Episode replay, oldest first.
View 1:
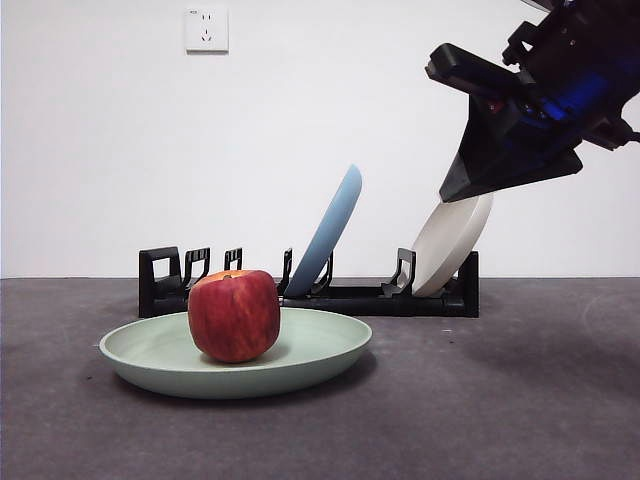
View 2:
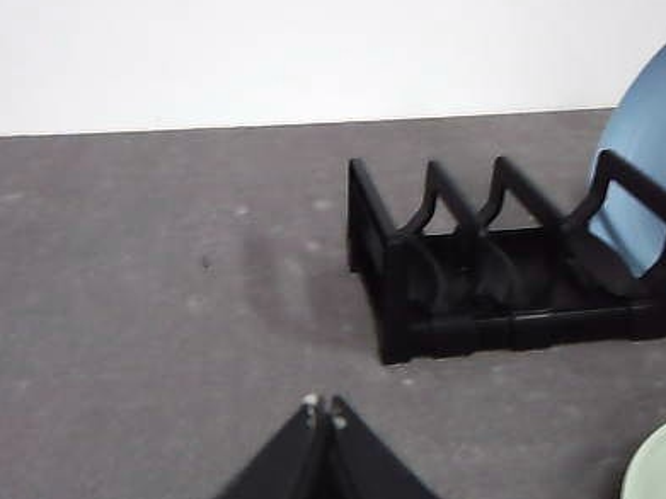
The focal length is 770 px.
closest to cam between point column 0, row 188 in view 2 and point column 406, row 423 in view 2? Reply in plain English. Point column 406, row 423 in view 2, I think.
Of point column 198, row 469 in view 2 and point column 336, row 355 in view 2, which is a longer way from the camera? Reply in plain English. Point column 336, row 355 in view 2.
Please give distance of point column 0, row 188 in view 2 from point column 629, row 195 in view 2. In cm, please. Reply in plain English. Roughly 49.1 cm.
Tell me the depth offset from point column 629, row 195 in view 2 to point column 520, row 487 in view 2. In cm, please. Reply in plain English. Depth difference is -18.0 cm.
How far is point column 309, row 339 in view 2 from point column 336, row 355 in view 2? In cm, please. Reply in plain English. My estimate is 2.2 cm.
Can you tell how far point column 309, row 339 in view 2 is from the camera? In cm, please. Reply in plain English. It's 45.2 cm away.
